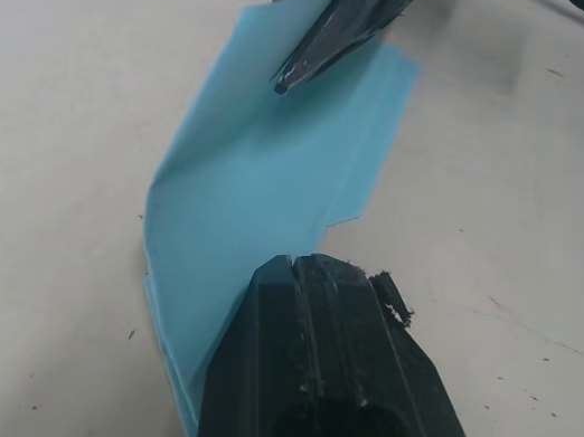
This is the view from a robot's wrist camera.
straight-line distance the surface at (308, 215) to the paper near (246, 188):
1.6 cm.
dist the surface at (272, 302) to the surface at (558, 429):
7.8 cm.
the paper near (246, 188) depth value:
10.5 cm.
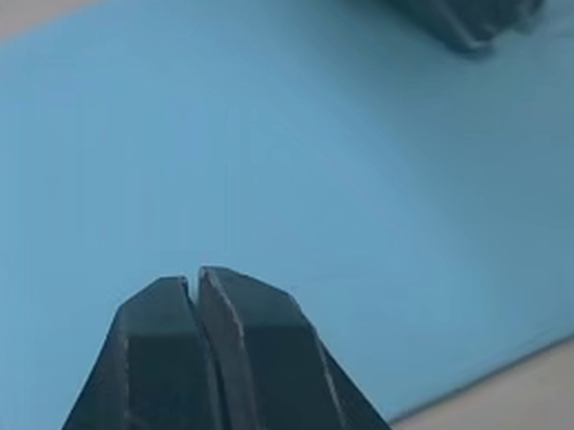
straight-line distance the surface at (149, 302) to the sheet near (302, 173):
4.0 cm.
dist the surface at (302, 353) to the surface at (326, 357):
0.3 cm.
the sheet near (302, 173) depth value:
11.9 cm.
